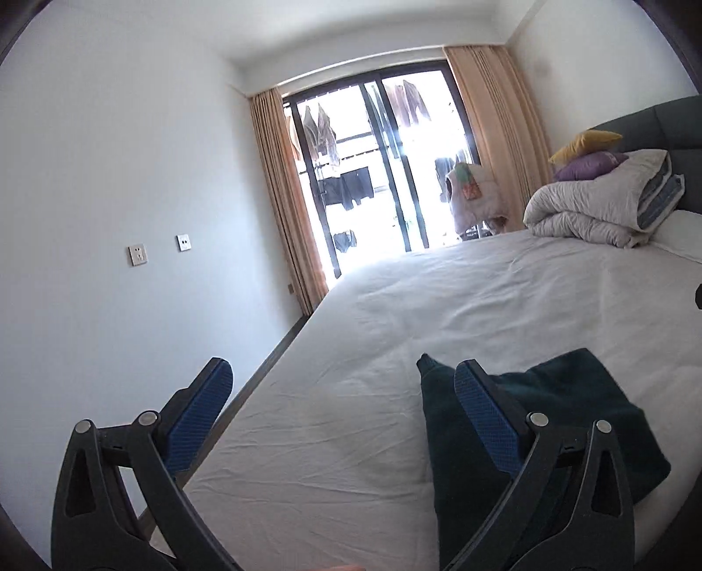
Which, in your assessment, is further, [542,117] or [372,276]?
[542,117]

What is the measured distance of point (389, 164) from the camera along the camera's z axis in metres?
2.514

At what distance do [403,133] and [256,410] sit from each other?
284.1 centimetres

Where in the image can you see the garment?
[571,417]

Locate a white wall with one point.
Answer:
(110, 220)

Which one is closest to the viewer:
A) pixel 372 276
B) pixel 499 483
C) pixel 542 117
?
pixel 499 483

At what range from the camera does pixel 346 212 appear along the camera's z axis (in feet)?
9.222

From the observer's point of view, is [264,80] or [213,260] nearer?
[213,260]

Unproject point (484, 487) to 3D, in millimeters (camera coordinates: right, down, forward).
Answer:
(137, 199, 179)

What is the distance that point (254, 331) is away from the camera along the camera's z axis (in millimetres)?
1842

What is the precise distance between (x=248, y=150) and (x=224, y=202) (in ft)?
2.500

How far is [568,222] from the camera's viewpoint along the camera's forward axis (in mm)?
1021

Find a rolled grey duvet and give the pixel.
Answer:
(606,207)

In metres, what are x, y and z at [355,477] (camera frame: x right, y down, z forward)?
(0.014, 0.234, 0.264)

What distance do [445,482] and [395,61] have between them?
10.180 feet

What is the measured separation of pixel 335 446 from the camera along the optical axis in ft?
1.059

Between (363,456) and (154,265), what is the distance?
1.263m

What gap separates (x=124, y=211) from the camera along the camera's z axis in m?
0.922

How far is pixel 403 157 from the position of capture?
2469mm

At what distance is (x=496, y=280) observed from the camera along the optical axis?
0.800 metres
